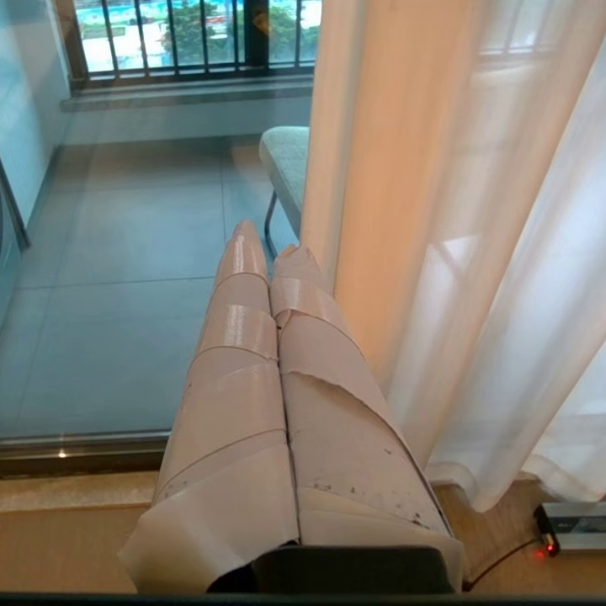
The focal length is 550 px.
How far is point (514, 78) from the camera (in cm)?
54.2
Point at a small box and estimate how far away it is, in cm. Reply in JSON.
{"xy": [598, 527], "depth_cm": 116.7}
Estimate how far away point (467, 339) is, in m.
0.771
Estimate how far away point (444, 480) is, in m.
1.269
